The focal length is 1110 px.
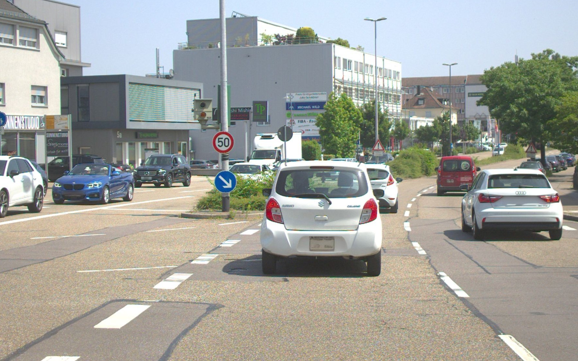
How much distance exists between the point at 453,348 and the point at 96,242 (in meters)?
11.9

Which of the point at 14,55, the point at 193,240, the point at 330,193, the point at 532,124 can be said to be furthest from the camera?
the point at 532,124

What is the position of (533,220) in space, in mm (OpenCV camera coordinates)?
(4595, 741, 20927)

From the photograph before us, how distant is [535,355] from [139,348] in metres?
3.19

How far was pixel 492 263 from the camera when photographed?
17.0m

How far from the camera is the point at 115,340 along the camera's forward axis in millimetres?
9401

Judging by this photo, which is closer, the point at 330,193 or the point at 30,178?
the point at 330,193

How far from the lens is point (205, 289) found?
43.4 ft

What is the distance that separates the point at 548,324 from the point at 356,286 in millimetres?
3406

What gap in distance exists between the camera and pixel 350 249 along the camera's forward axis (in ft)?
45.9

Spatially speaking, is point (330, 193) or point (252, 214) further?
point (252, 214)

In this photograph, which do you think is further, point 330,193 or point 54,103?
point 54,103

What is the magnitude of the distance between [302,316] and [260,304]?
93 cm

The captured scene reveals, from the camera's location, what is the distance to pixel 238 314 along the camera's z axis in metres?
11.1

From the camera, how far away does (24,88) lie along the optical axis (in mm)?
65702

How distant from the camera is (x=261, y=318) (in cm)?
1084

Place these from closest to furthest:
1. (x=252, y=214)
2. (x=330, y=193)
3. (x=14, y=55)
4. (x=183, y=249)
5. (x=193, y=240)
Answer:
(x=330, y=193) → (x=183, y=249) → (x=193, y=240) → (x=252, y=214) → (x=14, y=55)

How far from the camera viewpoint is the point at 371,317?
11057 mm

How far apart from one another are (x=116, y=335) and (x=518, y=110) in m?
68.5

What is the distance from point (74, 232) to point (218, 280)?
9349mm

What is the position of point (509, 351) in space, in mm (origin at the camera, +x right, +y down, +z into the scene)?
(1798, 1389, 9101)

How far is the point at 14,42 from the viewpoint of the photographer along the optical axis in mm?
65015

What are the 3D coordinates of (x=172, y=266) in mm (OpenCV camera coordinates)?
(-1662, 1223, 15885)
